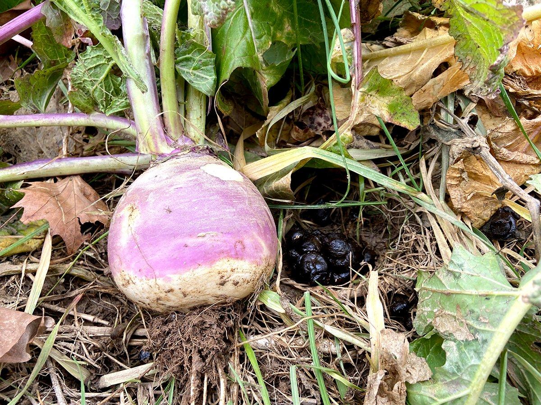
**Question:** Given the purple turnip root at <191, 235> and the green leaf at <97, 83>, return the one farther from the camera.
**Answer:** the green leaf

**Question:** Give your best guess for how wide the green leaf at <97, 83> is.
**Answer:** 1.5 inches

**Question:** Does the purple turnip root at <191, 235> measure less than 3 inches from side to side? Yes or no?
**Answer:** no

